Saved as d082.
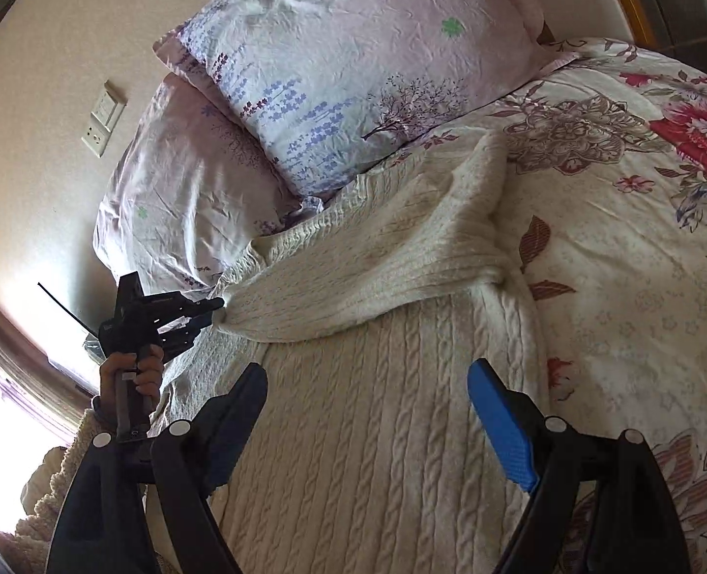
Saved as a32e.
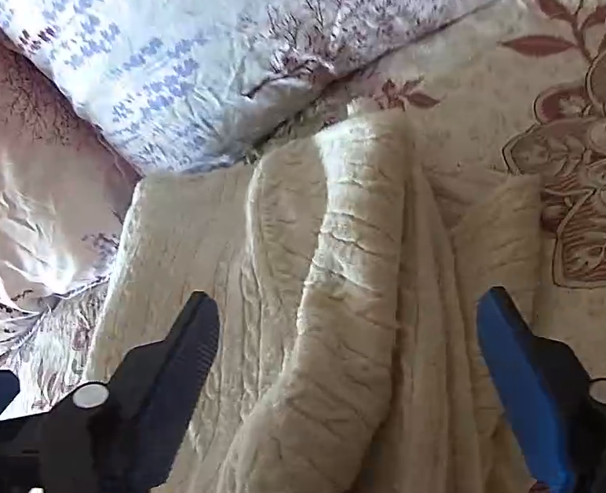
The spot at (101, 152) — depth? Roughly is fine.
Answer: 366 mm
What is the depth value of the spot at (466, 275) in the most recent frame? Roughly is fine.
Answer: 170 mm
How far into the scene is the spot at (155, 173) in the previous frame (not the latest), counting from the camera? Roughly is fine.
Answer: 375 mm
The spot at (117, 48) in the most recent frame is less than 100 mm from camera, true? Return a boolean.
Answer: false
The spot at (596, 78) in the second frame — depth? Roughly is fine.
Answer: 176 mm
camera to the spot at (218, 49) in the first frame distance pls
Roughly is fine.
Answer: 294 mm
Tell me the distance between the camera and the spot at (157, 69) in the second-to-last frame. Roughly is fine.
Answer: 353 mm
